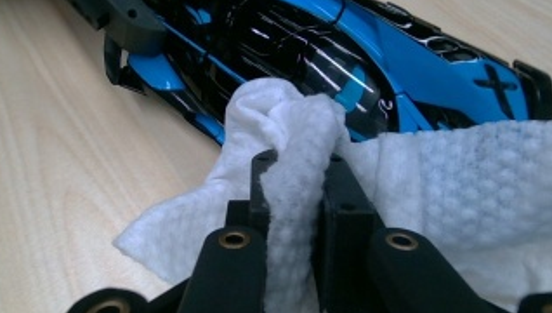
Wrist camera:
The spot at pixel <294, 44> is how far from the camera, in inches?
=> 5.4 inches
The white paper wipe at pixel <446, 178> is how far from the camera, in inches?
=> 3.8 inches
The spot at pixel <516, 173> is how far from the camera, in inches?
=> 3.6 inches
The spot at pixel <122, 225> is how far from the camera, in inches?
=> 5.4 inches
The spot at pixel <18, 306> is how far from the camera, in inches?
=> 4.8 inches
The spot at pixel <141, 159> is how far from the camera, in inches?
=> 6.0 inches
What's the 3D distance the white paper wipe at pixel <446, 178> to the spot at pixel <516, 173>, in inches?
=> 0.6 inches
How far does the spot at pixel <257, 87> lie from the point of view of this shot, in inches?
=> 4.4 inches
